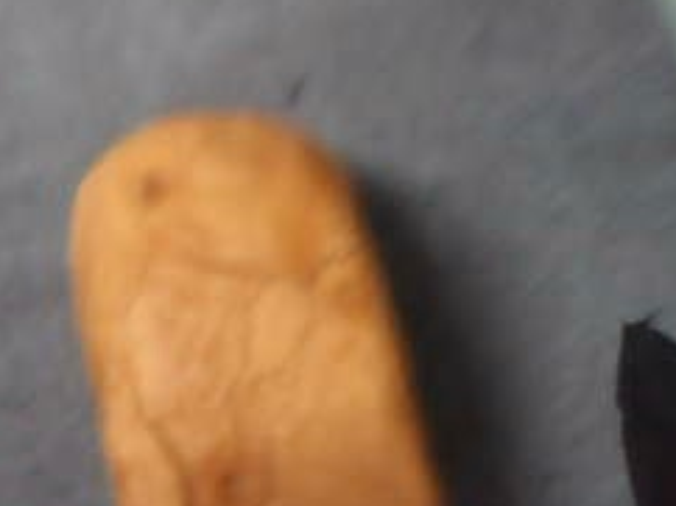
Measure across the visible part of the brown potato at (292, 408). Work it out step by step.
True size ≈ 4.2 cm
Edge pixels: (105, 451), (408, 383)
Size in pixels = √((408 - 105)² + (451 - 383)²) = 311 px
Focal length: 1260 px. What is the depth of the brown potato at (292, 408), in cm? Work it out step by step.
Distance = focal length · true size / size in pixels = 1260 · 4.2 / 311 = 17.0 cm
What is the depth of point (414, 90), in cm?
23.6
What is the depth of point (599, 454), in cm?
21.0
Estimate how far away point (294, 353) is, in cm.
17.0
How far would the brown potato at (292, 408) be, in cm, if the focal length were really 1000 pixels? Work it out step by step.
Distance = focal length · true size / size in pixels = 1000 · 4.2 / 311 = 13.5 cm
